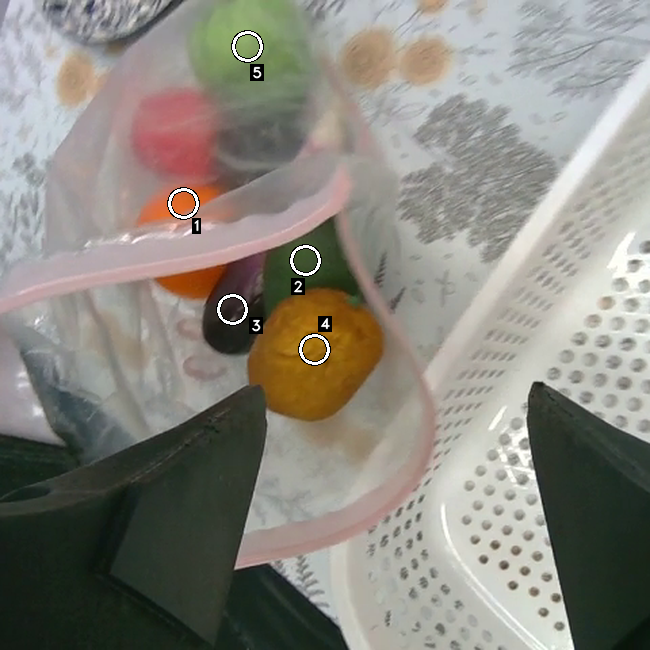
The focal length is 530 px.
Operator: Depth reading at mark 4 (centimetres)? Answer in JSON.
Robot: {"value_cm": 23.7}
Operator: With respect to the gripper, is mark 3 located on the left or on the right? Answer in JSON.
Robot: {"value": "left"}
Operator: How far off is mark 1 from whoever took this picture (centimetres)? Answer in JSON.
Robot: {"value_cm": 33.2}
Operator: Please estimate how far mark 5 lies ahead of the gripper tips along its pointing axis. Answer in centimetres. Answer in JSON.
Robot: {"value_cm": 23.5}
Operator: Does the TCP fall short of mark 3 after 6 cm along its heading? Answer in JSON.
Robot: {"value": true}
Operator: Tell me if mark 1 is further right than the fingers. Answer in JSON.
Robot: {"value": false}
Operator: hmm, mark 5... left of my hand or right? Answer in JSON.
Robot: {"value": "left"}
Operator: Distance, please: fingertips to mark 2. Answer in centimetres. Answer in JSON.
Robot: {"value_cm": 14.6}
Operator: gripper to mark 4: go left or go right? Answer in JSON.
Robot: {"value": "left"}
